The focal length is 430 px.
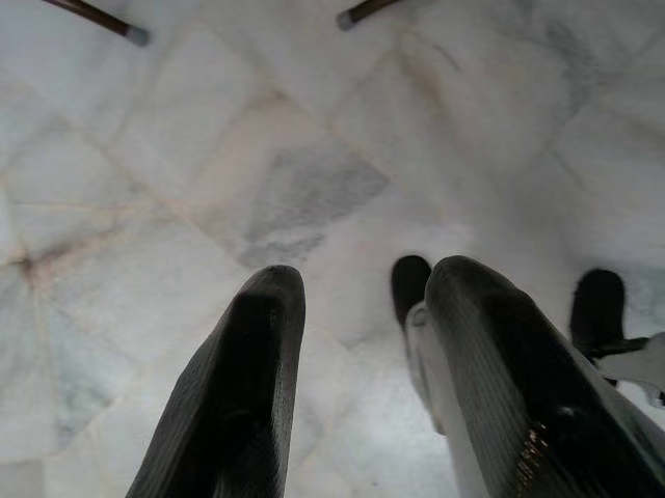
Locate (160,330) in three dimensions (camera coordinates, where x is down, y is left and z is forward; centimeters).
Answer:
(12.8, 28.6, 67.4)

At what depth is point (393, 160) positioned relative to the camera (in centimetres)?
65.2

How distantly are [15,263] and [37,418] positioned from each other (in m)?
0.26

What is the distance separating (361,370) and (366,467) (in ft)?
0.50

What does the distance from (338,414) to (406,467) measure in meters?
0.13

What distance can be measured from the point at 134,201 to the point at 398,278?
0.44 m

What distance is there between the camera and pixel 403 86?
2.138 ft

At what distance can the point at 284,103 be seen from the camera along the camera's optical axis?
26.02 inches

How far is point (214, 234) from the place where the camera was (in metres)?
0.67

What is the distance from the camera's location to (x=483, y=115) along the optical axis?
646 millimetres

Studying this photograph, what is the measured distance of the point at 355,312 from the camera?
2.143ft

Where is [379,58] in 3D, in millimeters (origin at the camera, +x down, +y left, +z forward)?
(-301, -65, 654)

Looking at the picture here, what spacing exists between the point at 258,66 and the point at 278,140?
0.12 m

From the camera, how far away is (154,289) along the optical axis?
674 millimetres

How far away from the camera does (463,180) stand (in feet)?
2.12

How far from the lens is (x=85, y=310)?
0.68 meters

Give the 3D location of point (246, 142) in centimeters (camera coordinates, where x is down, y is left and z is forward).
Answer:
(-17.2, 14.5, 66.4)
